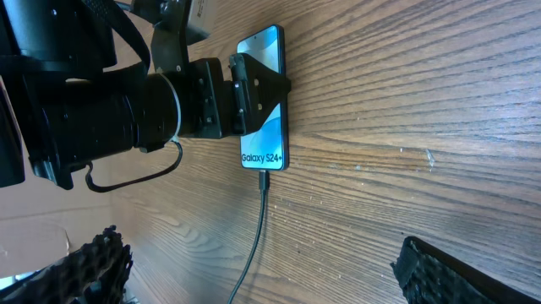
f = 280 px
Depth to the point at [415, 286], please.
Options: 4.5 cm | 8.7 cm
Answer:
8.7 cm
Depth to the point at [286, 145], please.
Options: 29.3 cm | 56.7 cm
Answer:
29.3 cm
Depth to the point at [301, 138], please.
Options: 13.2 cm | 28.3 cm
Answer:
28.3 cm
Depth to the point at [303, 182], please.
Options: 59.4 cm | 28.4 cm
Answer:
28.4 cm
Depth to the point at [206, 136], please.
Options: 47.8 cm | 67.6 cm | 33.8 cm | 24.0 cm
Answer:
24.0 cm
